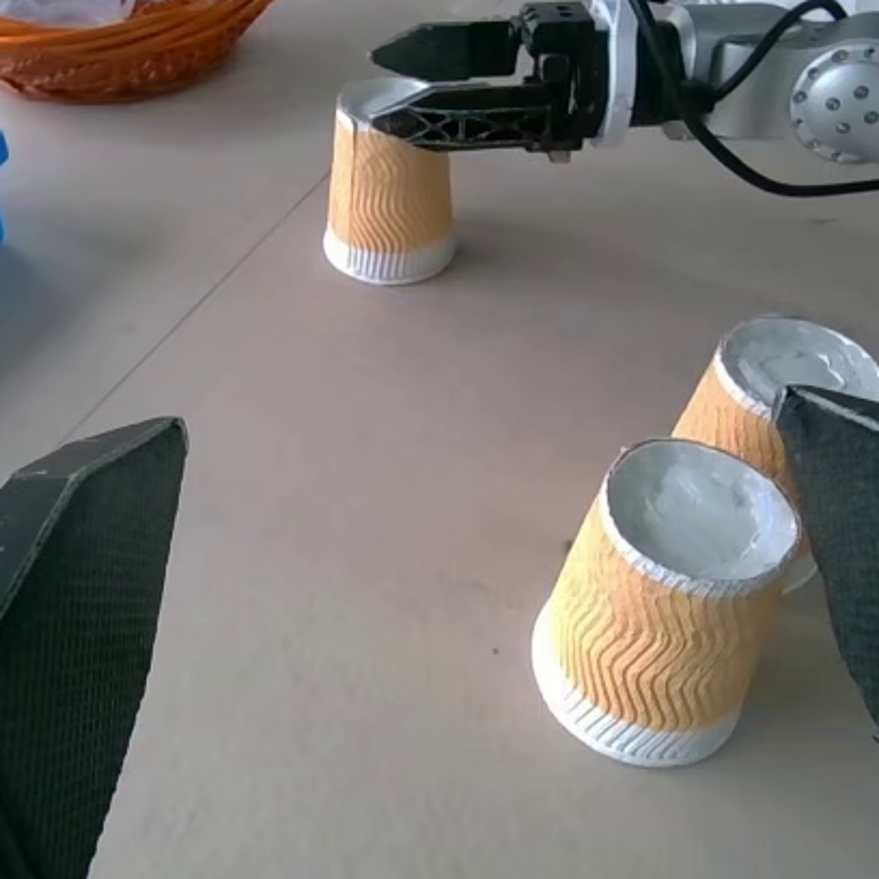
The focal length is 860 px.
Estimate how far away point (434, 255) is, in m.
0.428
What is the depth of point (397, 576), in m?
0.311
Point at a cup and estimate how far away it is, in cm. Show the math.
Location: (651, 632)
Opposite edges: (565, 567), (764, 639)
Size in the image = sqrt((764 - 565)^2 + (639 - 567)^2) = 212 px
True size ≈ 5.7 cm
Distance from the camera = focal length * true size / size in the image = 860 * 5.7 / 212 = 23.1 cm
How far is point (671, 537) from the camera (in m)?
0.223
